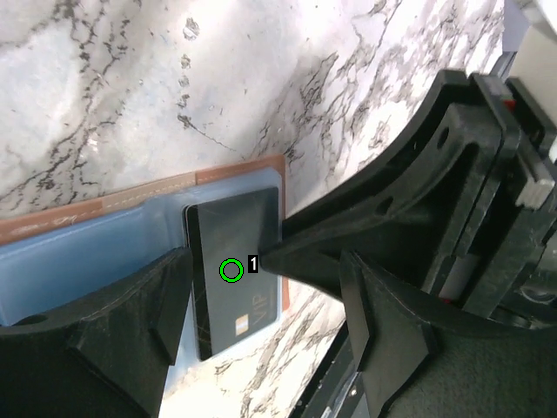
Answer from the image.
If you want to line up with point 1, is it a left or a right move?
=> left
